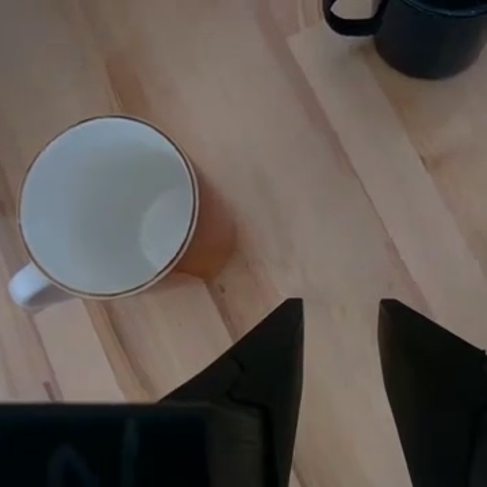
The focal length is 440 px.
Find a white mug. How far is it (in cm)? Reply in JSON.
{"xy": [108, 204], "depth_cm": 22.1}
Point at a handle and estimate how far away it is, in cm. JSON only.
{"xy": [33, 290], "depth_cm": 23.2}
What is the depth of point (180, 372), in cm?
32.0
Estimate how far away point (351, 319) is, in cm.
31.4
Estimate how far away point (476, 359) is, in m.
0.072
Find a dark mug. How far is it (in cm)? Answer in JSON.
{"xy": [430, 33], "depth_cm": 26.8}
